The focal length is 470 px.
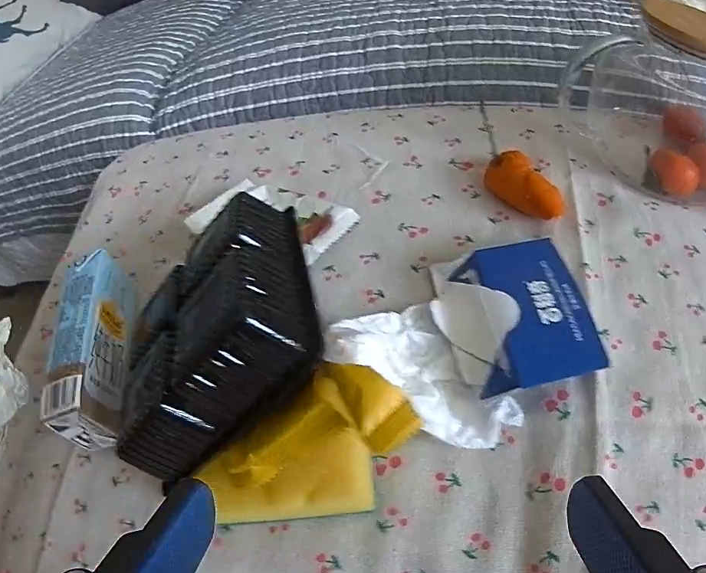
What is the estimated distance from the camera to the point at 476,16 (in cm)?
38.4

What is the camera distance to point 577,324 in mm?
209

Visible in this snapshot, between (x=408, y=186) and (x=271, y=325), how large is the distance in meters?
0.200

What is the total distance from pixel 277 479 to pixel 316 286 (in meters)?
0.129

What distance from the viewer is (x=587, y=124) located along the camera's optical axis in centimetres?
30.6

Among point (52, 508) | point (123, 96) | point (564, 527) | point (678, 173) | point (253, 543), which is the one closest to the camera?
point (564, 527)

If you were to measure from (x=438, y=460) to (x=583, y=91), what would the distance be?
1.094 ft

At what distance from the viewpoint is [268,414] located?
0.166 m

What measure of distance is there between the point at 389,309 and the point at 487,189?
4.68 inches

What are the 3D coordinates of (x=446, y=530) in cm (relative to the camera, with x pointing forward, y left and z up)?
(18.7, -4.1, -10.8)

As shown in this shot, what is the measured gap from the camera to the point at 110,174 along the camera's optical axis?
426 millimetres

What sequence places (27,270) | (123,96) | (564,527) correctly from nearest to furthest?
(564,527) < (123,96) < (27,270)

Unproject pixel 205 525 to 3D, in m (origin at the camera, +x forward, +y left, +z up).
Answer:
(0.098, 0.036, -0.055)

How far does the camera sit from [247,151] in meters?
0.390

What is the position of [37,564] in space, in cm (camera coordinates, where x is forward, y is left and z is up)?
(20.1, 19.7, -15.6)

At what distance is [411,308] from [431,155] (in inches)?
5.74

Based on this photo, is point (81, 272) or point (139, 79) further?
point (139, 79)

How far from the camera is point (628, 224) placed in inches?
10.61

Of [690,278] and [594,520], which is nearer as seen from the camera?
[594,520]

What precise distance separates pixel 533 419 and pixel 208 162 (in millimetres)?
333

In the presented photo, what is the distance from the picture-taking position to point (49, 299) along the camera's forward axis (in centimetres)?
34.6

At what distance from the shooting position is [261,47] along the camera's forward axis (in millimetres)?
442

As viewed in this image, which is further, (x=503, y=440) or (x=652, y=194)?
(x=652, y=194)
